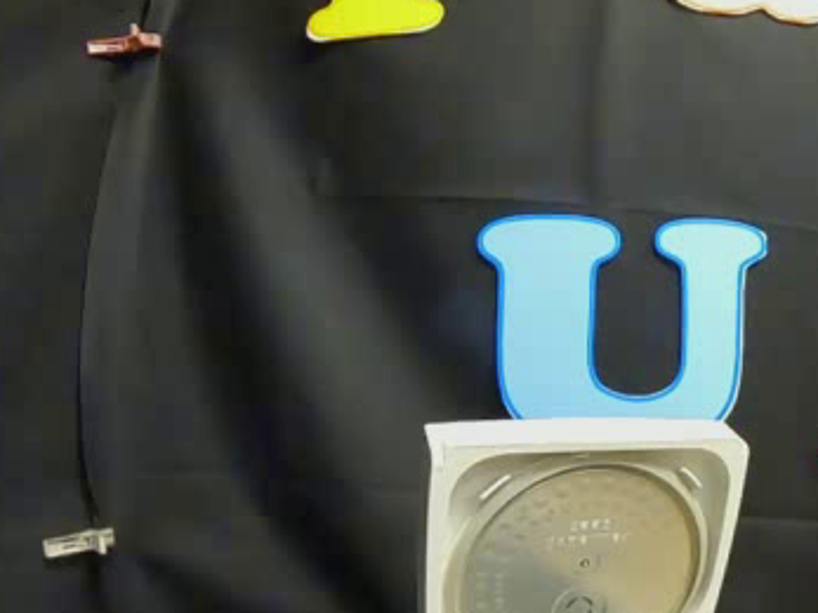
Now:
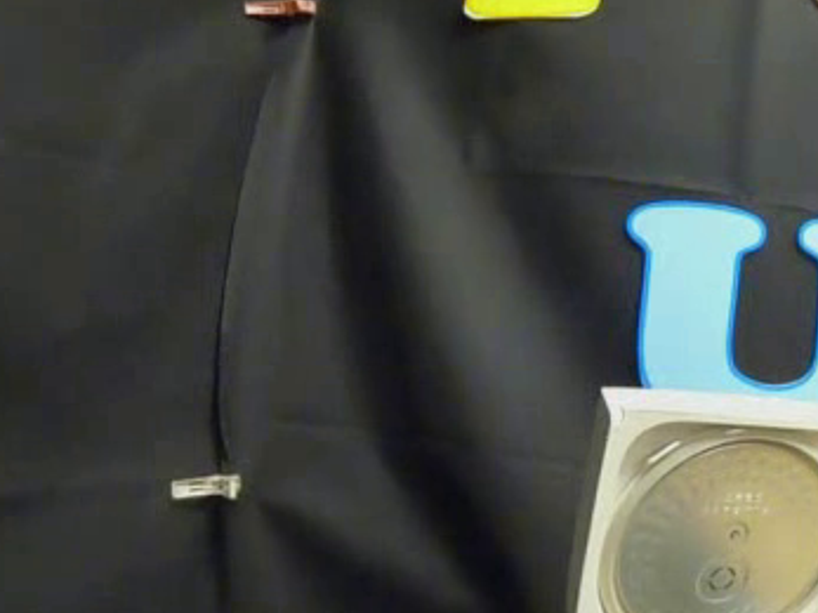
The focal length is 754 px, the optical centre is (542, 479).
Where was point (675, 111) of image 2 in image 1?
[524, 121]
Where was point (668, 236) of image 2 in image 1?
[520, 252]
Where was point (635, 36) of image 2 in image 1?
[481, 46]
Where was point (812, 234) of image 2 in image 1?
[669, 237]
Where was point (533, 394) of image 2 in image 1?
[395, 425]
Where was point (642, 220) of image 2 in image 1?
[493, 236]
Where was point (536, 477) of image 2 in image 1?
[404, 510]
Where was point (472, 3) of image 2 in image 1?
[315, 25]
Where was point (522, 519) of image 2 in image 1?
[394, 554]
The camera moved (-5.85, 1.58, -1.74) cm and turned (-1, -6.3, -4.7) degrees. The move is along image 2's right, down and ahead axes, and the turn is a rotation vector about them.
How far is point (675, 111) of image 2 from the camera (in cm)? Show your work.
In image 1: (524, 121)
Lens distortion: too large to triangulate
Depth by eye ≈ 81.7 cm
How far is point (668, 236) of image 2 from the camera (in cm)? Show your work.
In image 1: (520, 252)
Lens distortion: too large to triangulate
Depth by eye ≈ 84.6 cm
